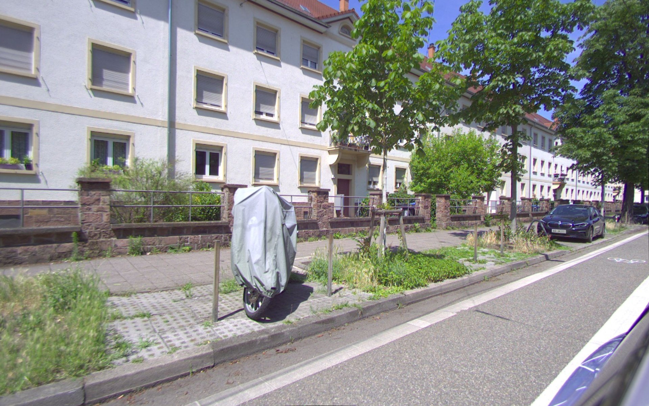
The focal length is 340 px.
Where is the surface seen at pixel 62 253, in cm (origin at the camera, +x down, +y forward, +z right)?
(101, 645, -495)

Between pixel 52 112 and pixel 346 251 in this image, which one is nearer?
pixel 346 251

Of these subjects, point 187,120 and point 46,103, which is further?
point 187,120

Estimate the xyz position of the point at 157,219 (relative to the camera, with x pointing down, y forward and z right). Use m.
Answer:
(0.48, 8.45, -4.10)

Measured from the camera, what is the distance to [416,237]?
11813mm

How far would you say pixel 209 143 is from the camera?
14452mm

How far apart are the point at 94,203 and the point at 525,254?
1031cm

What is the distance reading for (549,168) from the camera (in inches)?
1678

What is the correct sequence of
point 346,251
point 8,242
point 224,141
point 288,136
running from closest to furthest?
point 8,242
point 346,251
point 224,141
point 288,136

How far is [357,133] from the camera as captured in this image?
23.9 ft

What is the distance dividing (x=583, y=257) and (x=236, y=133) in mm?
13318

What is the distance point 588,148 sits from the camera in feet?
62.4

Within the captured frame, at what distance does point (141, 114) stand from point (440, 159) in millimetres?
16642

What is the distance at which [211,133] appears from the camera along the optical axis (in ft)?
47.5

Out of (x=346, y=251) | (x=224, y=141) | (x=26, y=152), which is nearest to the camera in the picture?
(x=346, y=251)

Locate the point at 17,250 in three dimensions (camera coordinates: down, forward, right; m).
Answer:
(0.89, 6.01, -5.43)

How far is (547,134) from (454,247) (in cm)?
4134

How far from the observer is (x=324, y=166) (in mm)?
18598

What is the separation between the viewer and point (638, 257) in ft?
30.5

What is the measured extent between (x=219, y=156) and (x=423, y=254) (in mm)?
10360

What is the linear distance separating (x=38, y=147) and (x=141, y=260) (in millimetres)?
7459

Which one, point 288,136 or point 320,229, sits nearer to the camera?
point 320,229

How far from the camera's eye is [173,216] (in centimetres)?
836
